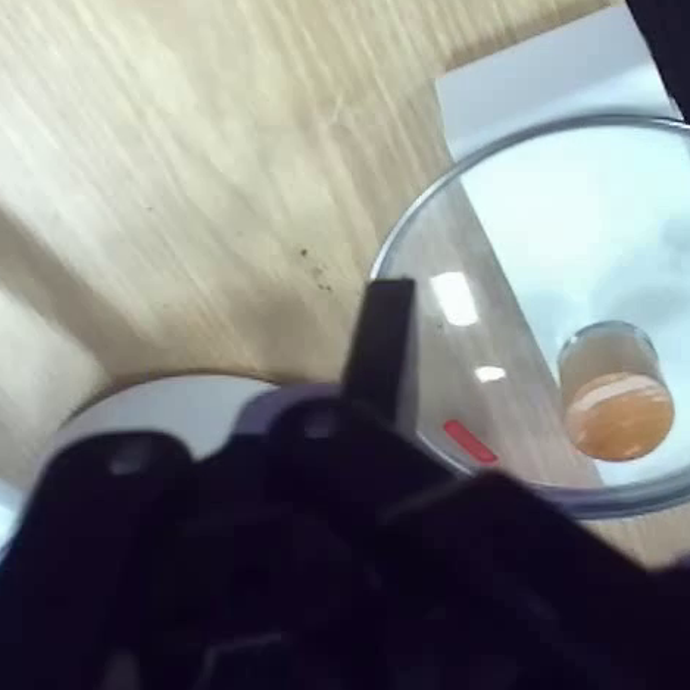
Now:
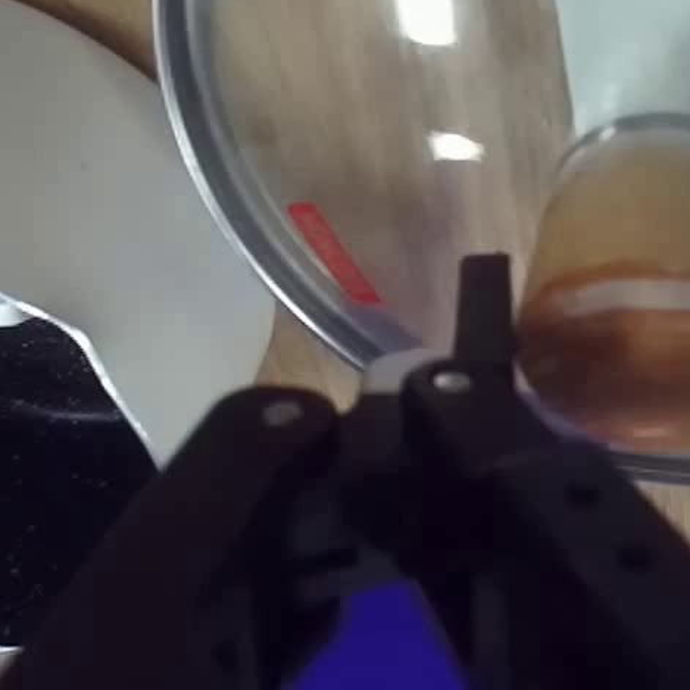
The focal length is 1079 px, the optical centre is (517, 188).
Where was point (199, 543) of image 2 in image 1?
on the gripper
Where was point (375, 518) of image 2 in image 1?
on the gripper
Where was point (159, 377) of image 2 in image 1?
hidden
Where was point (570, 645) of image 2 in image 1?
on the gripper
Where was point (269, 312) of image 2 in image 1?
hidden
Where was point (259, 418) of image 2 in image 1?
on the gripper
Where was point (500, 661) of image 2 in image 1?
on the gripper
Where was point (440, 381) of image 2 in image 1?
on the gripper
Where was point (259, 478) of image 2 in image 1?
on the gripper
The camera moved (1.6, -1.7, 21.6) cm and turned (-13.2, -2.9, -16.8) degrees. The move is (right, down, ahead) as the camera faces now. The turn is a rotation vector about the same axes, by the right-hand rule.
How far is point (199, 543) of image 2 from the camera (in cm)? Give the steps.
Match in image 1: it moves with the camera, so can't triangulate
Estimated depth: about 9.4 cm
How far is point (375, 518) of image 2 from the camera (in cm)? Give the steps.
Match in image 1: it moves with the camera, so can't triangulate
Estimated depth: about 11.5 cm
